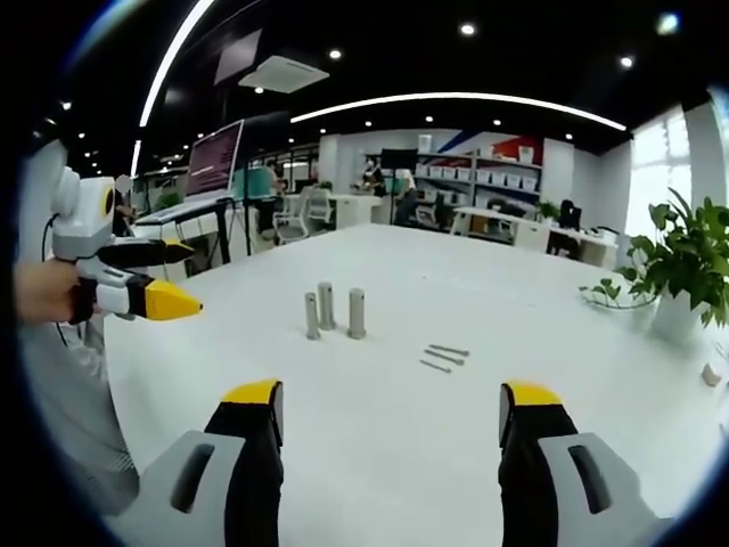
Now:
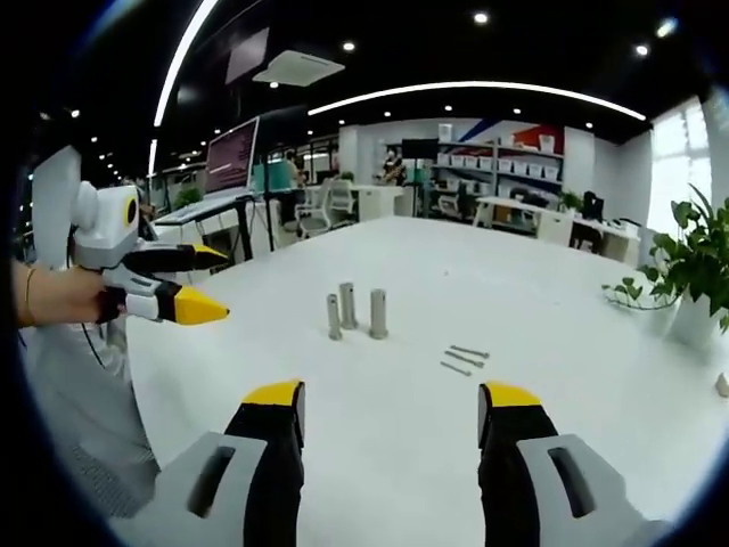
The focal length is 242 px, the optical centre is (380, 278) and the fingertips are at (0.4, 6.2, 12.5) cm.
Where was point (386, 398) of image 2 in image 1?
[366, 396]
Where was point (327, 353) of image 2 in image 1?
[305, 353]
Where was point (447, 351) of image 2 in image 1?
[426, 350]
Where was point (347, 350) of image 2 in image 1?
[325, 349]
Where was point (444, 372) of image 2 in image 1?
[423, 370]
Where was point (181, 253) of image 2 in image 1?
[152, 247]
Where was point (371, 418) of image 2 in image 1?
[351, 417]
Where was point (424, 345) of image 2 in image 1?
[402, 345]
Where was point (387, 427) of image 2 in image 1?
[368, 426]
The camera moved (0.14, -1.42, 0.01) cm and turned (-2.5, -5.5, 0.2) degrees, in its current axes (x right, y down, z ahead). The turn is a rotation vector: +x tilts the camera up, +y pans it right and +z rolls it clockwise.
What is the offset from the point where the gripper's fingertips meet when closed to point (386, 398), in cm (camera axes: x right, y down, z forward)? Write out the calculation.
In image 1: (366, 396)
Lens distortion: small
With the camera's turn undone = (366, 396) rotated by (2.5, 5.5, -0.2) degrees = (390, 383)
Disparity in y = 383 - 398 = -15 px
Pixels from centre = 383 - 278 = 105 px
Depth = (focal length · move down - pixels from centre · move ahead) / disparity = (242 · (-1.42) - 105 · 0.01) / (-15) = (-343.64 - 1.05) / (-15) = -344.69 / (-15) = 23.0 cm
Right of the camera ≈ 0.7 cm
Down from the camera ≈ 12.5 cm
Offset = (right, down, depth) - fingertips = (0.7, 12.5, 23.0) - (0.4, 6.2, 12.5) = (0.3, 6.3, 10.5) cm
Between the fingers? no
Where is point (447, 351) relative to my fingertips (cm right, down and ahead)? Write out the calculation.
In image 1: (426, 350)
Lens distortion: too large to triangulate
Estimated depth ≈ 29.0 cm
Right of the camera ≈ 8.5 cm
Down from the camera ≈ 9.3 cm
Offset = (right, down, depth) - fingertips = (8.5, 9.3, 29.0) - (0.4, 6.2, 12.5) = (8.1, 3.1, 16.5) cm
Between the fingers? no
